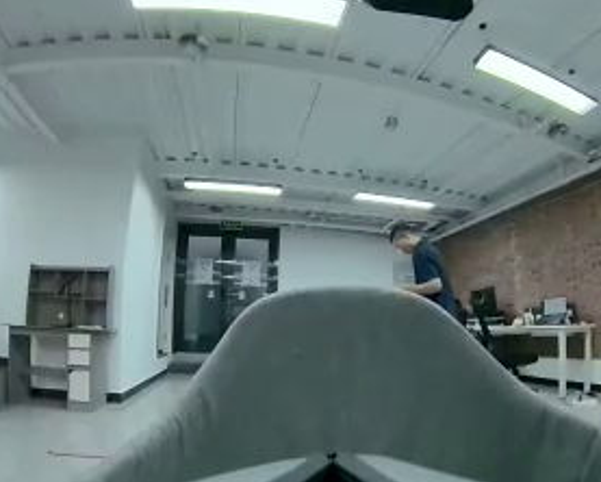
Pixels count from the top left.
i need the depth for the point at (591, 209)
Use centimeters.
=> 303.2 centimeters
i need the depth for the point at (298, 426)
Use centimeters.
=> 30.4 centimeters
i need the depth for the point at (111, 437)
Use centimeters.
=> 180.5 centimeters
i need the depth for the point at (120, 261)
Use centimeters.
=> 306.0 centimeters
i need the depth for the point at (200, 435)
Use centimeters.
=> 25.7 centimeters
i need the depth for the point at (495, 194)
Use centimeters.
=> 478.0 centimeters
